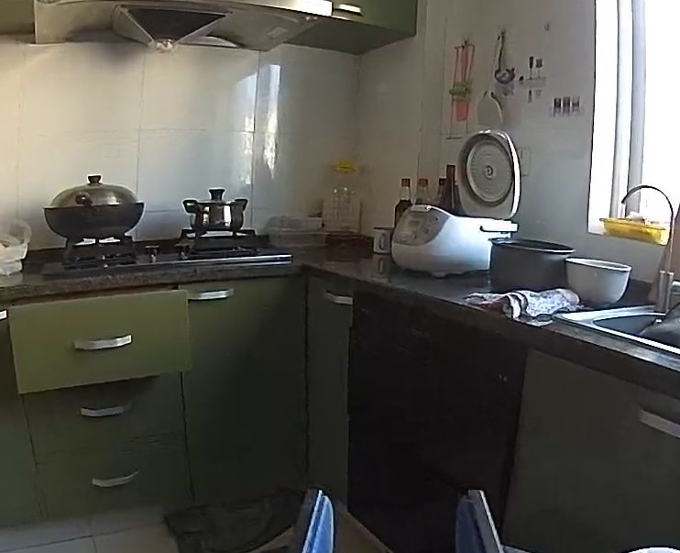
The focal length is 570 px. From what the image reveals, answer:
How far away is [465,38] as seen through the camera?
1.862 metres

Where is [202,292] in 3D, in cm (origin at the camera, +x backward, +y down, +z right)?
(-155.5, 3.6, -38.4)

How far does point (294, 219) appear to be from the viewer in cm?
224.3

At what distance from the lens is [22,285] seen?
1.318 m

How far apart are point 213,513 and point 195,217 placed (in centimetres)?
95.2

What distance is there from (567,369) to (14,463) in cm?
143.9

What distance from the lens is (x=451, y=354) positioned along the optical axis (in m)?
1.135

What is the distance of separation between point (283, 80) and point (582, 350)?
1760 millimetres

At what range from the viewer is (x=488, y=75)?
178.1cm

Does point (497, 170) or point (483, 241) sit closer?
point (483, 241)

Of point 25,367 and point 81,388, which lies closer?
point 25,367

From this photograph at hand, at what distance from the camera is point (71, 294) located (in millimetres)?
1355

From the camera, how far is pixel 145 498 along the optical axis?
154.8cm

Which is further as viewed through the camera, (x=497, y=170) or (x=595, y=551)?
(x=497, y=170)

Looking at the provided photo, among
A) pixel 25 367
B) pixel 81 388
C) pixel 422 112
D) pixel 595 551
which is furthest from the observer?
pixel 422 112

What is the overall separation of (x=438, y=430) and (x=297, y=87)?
62.44 inches

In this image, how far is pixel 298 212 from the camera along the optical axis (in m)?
2.311

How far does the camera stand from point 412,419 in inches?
49.93

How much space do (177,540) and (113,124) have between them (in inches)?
56.54

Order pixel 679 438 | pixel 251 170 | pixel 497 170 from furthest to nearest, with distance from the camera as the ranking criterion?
1. pixel 251 170
2. pixel 497 170
3. pixel 679 438

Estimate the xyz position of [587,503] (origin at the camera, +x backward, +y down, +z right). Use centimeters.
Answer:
(-81.8, 37.0, 41.2)

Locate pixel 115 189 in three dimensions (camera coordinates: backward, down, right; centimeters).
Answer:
(-163.6, -28.6, -69.1)

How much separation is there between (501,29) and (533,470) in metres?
1.431
